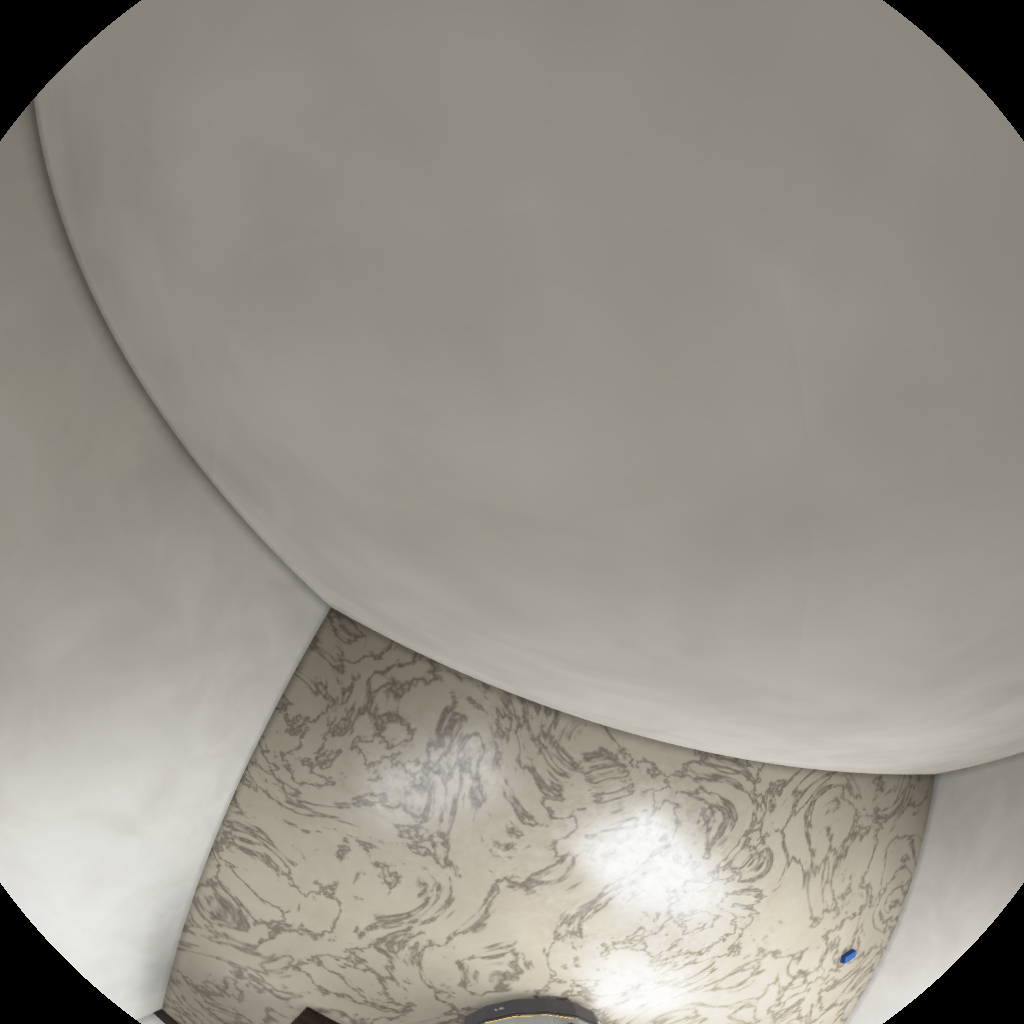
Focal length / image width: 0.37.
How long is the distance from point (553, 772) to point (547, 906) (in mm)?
608

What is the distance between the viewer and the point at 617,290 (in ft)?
0.514

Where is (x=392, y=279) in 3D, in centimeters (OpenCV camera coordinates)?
(-7.2, -14.1, 19.4)

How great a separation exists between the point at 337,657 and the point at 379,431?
1488mm

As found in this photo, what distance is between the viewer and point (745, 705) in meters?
0.570

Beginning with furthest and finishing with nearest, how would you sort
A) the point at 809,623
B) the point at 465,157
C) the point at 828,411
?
the point at 809,623
the point at 828,411
the point at 465,157

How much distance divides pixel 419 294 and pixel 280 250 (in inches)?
4.93

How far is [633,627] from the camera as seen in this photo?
45.2 centimetres

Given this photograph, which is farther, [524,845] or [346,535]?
[524,845]

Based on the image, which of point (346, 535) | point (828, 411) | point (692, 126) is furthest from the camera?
point (346, 535)

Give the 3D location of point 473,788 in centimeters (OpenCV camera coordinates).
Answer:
(-14.8, 106.2, 119.2)

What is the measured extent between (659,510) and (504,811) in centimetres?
144.4

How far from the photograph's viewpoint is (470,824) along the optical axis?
110.5 cm

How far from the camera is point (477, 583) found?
0.531 m

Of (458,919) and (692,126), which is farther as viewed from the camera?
(458,919)

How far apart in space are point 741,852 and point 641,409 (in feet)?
6.292

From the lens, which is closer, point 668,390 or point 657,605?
point 668,390

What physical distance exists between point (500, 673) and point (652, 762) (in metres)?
0.806

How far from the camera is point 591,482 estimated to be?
0.275m

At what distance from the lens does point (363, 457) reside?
0.376m

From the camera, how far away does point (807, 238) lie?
0.094m

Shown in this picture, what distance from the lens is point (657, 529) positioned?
0.286 meters

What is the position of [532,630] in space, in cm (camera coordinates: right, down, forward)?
(3.4, 19.7, 61.2)
